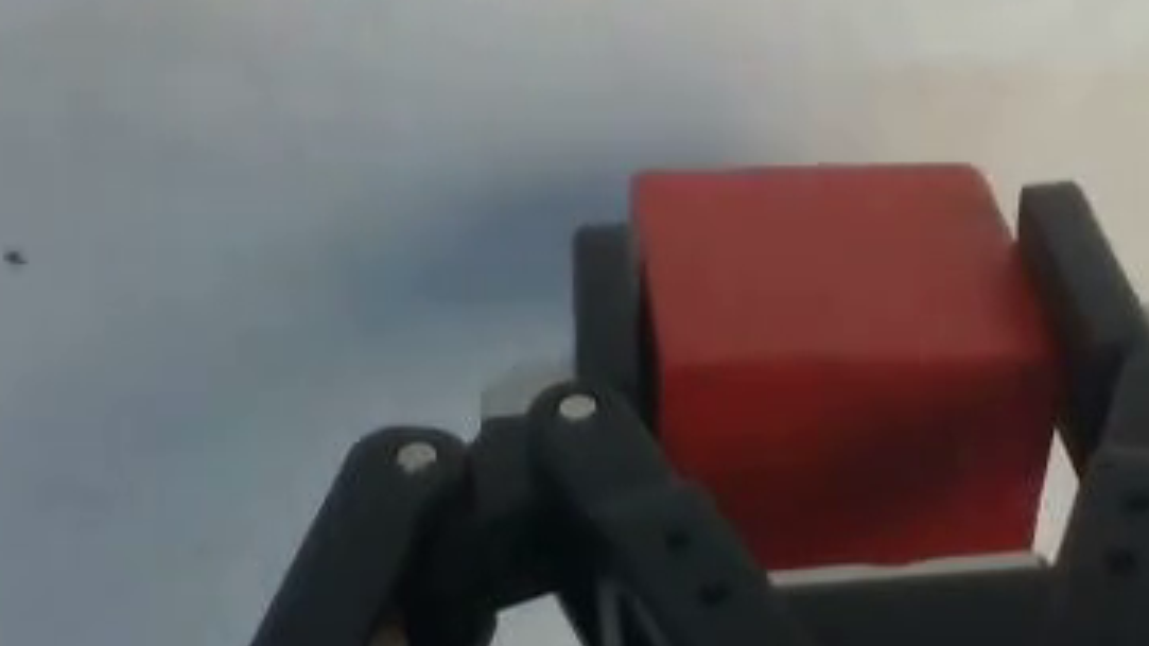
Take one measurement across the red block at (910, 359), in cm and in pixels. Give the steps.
Real size ≈ 4.1 cm
Edge pixels: (661, 374), (1052, 352)
Apparent size = √((1052 - 661)² + (374 - 352)²) = 392 px
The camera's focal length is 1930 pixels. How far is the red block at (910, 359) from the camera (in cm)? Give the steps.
Depth = focal length · real size / apparent size = 1930 · 4.1 / 392 = 20.2 cm
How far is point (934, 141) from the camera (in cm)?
31.8
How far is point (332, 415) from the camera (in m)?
0.343
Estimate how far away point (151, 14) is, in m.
0.296
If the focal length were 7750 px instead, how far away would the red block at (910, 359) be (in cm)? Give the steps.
Depth = focal length · real size / apparent size = 7750 · 4.1 / 392 = 81.1 cm
